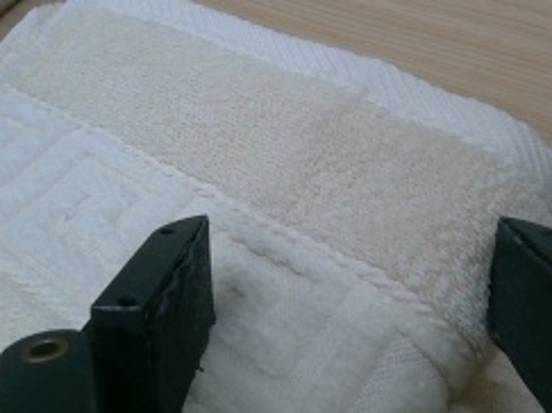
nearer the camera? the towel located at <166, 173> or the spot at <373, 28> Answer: towel located at <166, 173>
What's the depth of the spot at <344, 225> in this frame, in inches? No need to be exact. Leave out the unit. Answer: 4
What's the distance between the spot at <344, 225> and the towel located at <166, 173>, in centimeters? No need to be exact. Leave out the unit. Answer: 5
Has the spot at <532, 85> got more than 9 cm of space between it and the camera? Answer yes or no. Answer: Yes
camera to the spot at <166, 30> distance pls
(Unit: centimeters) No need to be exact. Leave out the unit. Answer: 15
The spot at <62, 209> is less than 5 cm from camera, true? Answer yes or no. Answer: No
